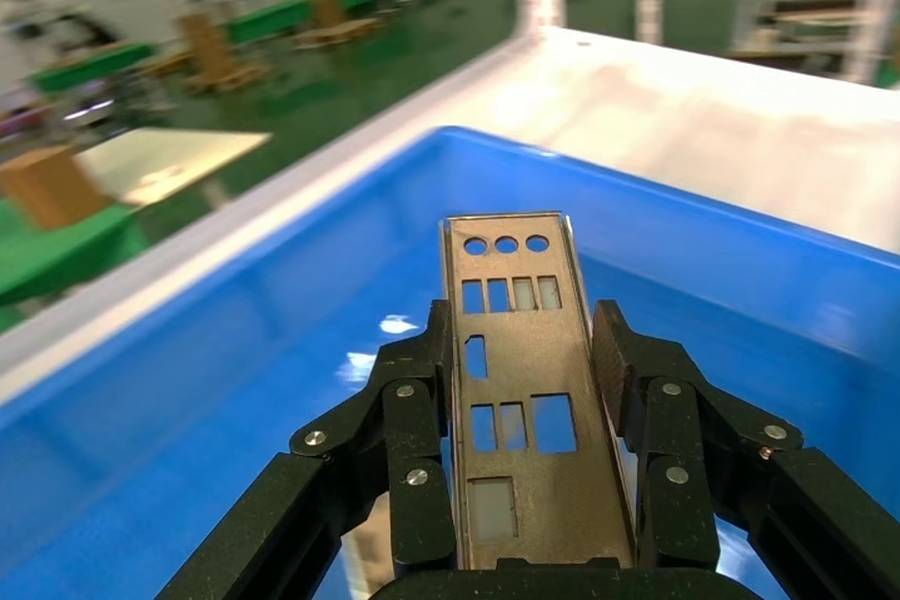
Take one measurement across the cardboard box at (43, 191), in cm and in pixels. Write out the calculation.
True size ≈ 16.5 cm
Opposite edges: (19, 208), (79, 168)
Apparent size = √((79 - 19)² + (208 - 168)²) = 72 px
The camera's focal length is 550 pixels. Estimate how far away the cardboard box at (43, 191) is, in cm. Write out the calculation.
Distance from the camera = focal length × true size / apparent size = 550 × 16.5 / 72 = 126.0 cm
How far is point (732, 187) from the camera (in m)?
0.49
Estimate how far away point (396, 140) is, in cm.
52.4
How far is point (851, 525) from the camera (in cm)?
8.4
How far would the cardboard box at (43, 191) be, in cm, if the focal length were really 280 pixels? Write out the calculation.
Distance from the camera = focal length × true size / apparent size = 280 × 16.5 / 72 = 64.2 cm
